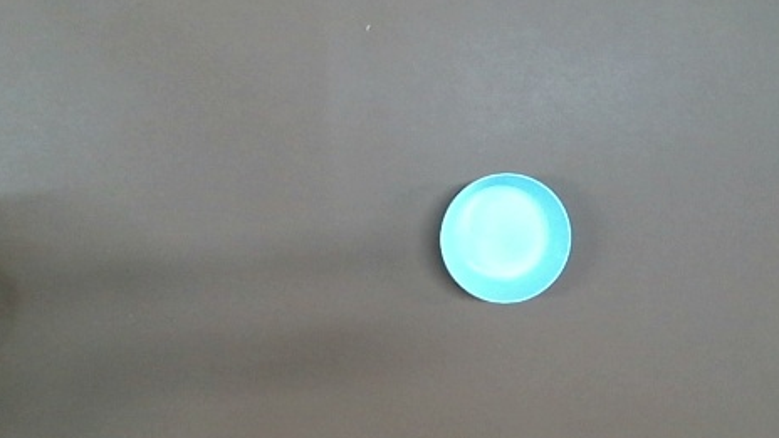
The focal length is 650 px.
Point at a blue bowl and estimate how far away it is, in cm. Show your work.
Location: (507, 234)
Opposite edges: (440, 238), (569, 238)
Size in the image = 569 - 440 = 129 px
Real size ≈ 12.2 cm
Depth = focal length * real size / size in the image = 650 * 12.2 / 129 = 61.5 cm
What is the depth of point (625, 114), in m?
0.624
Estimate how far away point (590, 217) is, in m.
0.637
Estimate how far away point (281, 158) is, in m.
0.636
